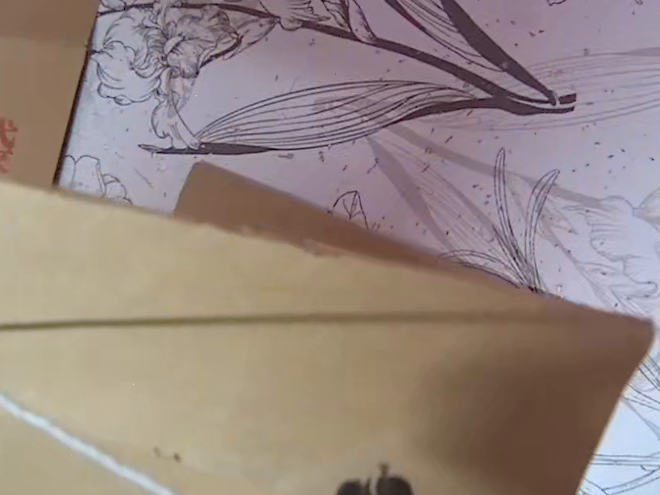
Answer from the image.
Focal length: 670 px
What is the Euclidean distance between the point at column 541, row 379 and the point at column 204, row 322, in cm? 5.2
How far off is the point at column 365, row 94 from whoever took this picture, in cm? 39.1
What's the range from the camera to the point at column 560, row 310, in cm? 9.8
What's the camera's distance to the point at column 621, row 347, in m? 0.101
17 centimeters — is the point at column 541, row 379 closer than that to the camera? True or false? True
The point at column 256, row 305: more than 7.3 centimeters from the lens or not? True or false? True
